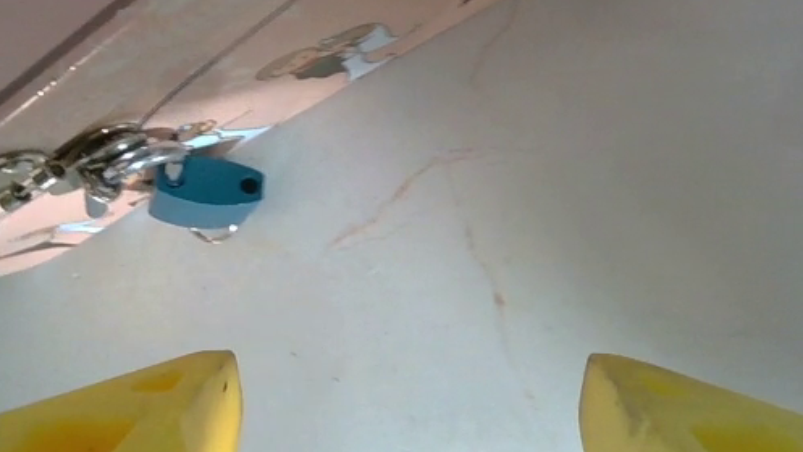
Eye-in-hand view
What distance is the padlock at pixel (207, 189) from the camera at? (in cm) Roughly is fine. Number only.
15
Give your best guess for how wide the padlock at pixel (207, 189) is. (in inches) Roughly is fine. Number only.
1
